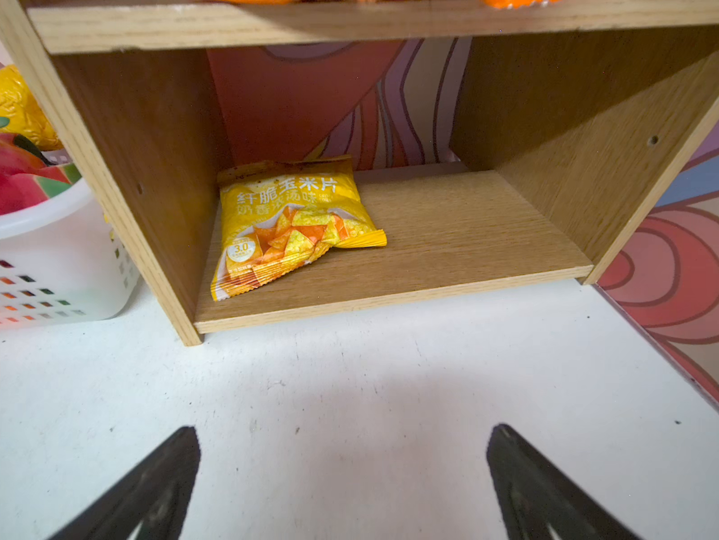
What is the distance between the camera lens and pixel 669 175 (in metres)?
0.196

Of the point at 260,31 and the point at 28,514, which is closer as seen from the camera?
the point at 260,31

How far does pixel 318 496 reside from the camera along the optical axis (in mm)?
150

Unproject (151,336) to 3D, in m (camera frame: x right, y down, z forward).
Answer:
(-0.149, 0.044, 0.208)

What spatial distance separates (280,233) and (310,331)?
0.071 metres

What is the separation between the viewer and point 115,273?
0.636 ft

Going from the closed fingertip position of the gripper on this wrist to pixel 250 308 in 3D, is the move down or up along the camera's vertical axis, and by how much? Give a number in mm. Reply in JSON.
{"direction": "up", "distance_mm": 26}

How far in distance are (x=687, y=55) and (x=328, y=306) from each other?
24.4cm

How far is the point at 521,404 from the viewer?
186 millimetres

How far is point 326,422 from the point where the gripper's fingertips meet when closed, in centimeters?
8.7

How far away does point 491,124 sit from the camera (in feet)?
1.138

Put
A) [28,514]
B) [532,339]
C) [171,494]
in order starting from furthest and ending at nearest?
[532,339]
[28,514]
[171,494]

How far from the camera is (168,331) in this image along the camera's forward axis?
21.1cm

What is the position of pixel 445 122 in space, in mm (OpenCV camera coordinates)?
(117, -190, 422)

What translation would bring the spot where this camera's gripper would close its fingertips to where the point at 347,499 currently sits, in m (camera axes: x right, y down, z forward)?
(0.000, 0.056, 0.055)

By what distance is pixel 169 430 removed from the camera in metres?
0.167

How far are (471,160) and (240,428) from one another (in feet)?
1.229

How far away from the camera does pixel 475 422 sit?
0.584 feet

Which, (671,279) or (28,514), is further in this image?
(671,279)

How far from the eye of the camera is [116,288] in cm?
19.9

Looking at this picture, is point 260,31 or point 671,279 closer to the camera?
point 260,31

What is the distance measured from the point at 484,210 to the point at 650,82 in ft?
0.415

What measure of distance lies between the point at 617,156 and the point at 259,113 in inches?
13.65

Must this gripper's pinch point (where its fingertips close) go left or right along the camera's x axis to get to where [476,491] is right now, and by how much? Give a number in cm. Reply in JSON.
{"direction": "right", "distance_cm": 6.5}

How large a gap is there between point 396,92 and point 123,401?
0.398 m

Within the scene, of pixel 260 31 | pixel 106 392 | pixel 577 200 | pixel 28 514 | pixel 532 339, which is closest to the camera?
pixel 260 31

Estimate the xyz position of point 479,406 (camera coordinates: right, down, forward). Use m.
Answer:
(0.071, 0.076, 0.184)
